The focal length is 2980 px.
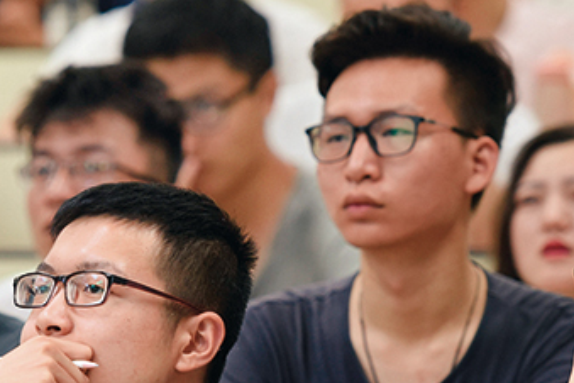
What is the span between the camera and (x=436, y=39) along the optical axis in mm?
4758

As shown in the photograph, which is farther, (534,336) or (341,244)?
(341,244)

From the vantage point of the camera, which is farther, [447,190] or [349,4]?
[349,4]

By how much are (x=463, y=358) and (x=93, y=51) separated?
121 inches

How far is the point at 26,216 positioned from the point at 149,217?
3870 mm

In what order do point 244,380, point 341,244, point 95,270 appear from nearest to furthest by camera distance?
point 95,270 < point 244,380 < point 341,244

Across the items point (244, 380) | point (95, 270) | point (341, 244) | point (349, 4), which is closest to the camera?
point (95, 270)

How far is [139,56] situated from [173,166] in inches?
28.1

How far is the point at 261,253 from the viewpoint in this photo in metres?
5.94

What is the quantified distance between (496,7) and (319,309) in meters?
3.47

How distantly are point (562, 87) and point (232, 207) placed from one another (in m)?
1.82

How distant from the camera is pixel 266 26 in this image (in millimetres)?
6171

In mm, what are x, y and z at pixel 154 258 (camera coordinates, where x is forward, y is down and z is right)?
(3391, 76, -151)

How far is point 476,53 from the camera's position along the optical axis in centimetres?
478

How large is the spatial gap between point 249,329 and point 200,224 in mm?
1119

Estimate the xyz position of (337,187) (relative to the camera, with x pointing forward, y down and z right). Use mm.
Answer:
(4606, -7, 78)

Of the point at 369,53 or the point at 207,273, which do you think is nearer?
the point at 207,273

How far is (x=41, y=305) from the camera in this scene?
134 inches

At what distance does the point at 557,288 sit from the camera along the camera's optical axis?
548 centimetres

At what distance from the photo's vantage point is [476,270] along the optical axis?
186 inches

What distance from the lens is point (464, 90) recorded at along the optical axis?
4739mm

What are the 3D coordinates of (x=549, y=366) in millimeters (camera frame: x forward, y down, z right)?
(4384, 258, 386)

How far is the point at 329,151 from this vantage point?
4665 millimetres
